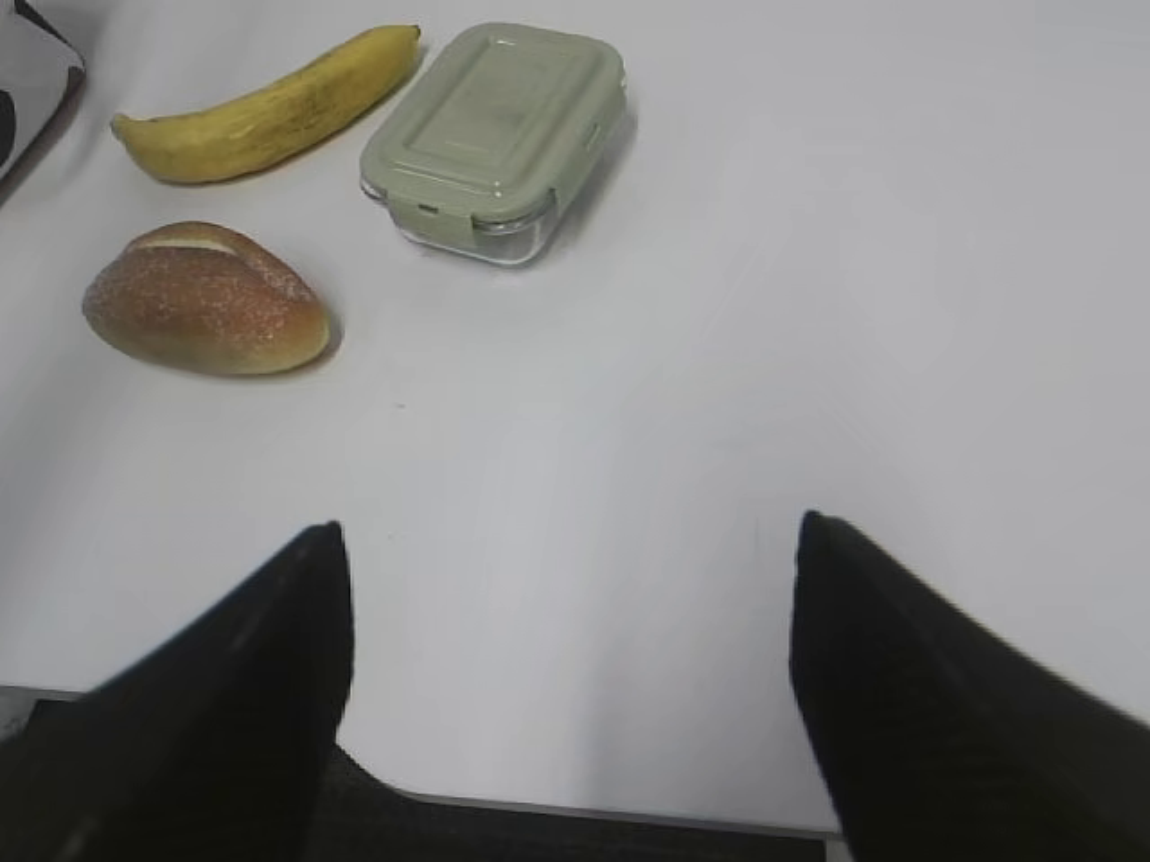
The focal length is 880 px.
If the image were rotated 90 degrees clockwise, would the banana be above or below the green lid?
above

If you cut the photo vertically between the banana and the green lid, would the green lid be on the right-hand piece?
yes

